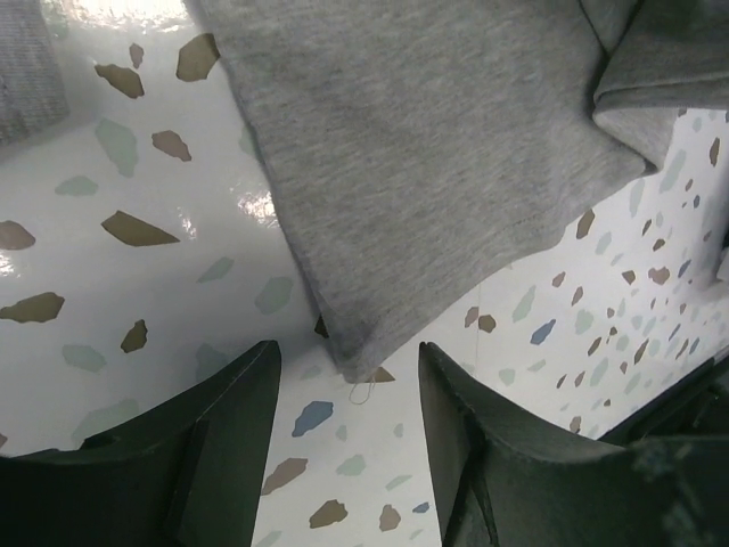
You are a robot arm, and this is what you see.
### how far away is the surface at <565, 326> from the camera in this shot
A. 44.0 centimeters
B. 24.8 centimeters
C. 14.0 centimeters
B. 24.8 centimeters

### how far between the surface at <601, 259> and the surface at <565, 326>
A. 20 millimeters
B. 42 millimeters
B. 42 millimeters

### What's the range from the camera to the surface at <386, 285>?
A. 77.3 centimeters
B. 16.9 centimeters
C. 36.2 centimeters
B. 16.9 centimeters

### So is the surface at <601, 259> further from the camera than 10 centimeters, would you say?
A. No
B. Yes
B. Yes

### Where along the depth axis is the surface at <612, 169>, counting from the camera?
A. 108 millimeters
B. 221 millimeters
B. 221 millimeters

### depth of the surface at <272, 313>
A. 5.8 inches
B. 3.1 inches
A. 5.8 inches

